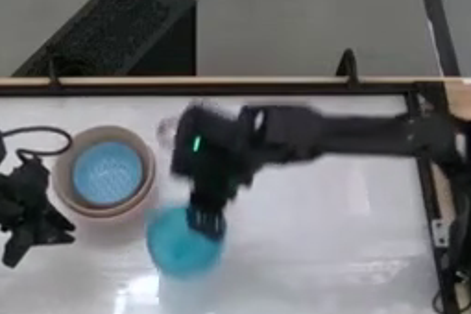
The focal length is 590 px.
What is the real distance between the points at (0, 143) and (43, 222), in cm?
13.1
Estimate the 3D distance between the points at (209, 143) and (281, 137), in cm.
9.7
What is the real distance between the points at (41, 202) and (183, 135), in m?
0.260
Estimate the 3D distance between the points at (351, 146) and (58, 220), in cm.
45.4
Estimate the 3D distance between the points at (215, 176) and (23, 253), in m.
0.284
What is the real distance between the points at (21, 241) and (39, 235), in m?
0.083
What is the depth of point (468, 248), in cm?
88.6
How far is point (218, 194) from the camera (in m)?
0.853
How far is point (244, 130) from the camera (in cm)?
76.0
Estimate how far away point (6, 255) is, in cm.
79.3
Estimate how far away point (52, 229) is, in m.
0.861
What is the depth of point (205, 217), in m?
0.823
